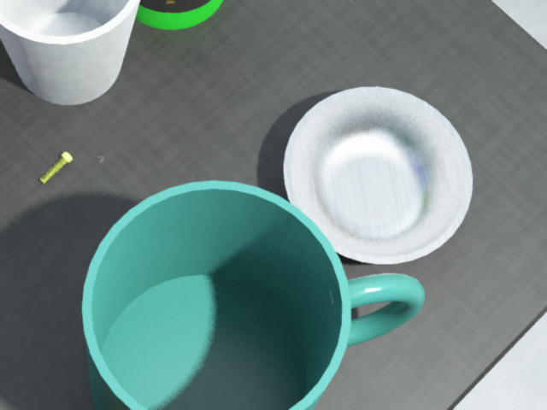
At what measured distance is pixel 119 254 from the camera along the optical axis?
46.6 centimetres

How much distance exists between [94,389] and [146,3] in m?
0.179

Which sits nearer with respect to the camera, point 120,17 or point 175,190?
point 175,190

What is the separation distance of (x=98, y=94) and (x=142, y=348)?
0.115 m

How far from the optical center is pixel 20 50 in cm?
51.7

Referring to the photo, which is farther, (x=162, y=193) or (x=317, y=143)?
(x=317, y=143)

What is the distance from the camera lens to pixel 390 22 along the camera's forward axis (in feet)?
1.976

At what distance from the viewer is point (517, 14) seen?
5.423 ft

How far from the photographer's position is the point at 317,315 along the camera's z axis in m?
0.494

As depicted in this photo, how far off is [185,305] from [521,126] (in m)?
0.173

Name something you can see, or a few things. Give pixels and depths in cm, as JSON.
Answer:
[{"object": "bowl", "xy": [379, 174], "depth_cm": 57.1}]

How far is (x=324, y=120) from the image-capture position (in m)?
0.562

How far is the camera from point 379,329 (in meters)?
0.513

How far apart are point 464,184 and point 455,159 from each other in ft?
0.044

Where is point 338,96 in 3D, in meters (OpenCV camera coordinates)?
(0.027, -0.046, 0.559)

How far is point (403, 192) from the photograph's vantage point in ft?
1.866

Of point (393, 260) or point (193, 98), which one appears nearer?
point (393, 260)

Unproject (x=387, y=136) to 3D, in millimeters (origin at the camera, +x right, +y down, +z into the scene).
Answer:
(50, -30, 574)
